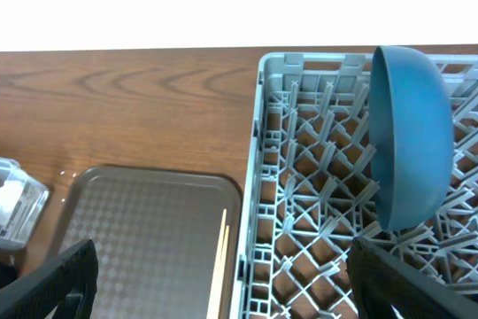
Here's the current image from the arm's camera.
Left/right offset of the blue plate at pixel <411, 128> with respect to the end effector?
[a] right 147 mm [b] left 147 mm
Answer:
a
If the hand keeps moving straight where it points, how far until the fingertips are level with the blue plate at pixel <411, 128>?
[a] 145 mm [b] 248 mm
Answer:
a
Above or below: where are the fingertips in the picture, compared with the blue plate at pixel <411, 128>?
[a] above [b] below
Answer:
b
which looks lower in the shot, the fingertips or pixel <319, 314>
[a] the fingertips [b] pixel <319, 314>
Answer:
b
